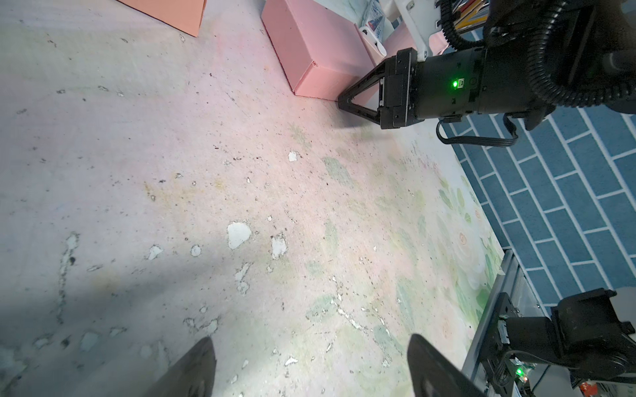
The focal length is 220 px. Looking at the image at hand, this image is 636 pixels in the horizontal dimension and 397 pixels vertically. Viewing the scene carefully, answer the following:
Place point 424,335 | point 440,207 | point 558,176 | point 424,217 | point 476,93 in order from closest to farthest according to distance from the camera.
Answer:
point 476,93
point 424,335
point 424,217
point 440,207
point 558,176

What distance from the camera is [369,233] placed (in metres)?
0.270

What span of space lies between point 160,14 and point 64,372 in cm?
24.4

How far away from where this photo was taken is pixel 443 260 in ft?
1.175

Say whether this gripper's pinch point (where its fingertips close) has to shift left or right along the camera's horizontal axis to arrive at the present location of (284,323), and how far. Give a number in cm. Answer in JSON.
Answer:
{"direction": "left", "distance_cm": 1.9}

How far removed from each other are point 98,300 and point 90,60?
152mm

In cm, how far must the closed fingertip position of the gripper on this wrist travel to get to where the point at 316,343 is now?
10.2

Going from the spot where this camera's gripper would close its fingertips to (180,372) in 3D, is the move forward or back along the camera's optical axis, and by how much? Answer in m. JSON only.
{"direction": "back", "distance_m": 0.021}

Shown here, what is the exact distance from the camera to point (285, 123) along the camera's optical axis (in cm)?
24.5

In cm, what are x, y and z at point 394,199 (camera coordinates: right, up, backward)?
(12.6, 2.4, -33.0)

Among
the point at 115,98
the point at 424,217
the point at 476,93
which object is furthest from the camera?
the point at 424,217

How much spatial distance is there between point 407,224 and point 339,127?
163mm

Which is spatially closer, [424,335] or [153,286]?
[153,286]

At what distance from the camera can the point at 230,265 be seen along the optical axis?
6.44 inches

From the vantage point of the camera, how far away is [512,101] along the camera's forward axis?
0.656ft

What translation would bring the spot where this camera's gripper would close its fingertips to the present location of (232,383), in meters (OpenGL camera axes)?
(-0.048, -0.048, -0.047)

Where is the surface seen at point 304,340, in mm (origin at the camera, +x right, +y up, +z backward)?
(-4, -92, -179)

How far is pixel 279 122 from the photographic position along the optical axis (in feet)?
0.786

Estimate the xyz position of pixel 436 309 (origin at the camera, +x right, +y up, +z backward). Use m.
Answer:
(0.173, -0.117, -0.304)

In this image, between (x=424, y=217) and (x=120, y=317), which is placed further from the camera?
(x=424, y=217)

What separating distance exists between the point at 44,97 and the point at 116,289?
11.6 centimetres

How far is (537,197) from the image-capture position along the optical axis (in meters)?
0.544

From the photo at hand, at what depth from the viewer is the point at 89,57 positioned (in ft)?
0.505

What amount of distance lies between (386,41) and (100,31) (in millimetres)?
477

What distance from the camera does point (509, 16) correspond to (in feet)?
0.575

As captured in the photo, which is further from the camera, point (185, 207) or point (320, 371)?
point (320, 371)

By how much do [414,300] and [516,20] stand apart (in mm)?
264
